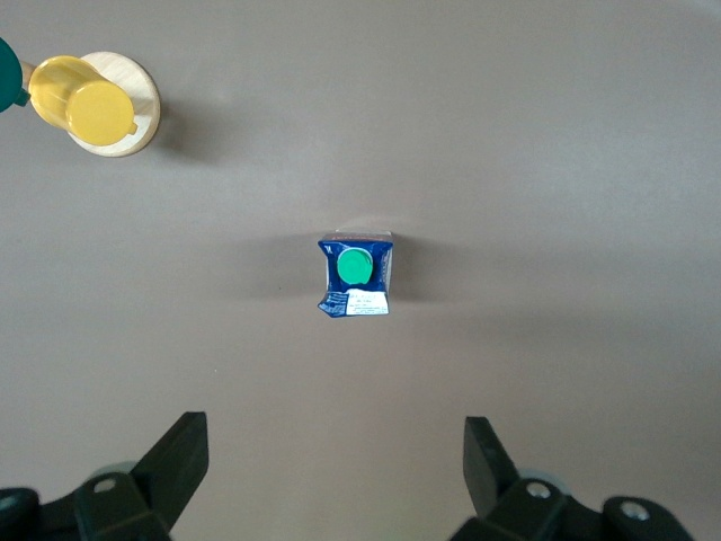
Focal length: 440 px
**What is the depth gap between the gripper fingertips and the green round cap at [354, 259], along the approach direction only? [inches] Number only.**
9.2

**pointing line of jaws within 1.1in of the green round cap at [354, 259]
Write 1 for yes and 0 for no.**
0

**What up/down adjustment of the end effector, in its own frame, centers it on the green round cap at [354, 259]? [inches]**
2.2 up

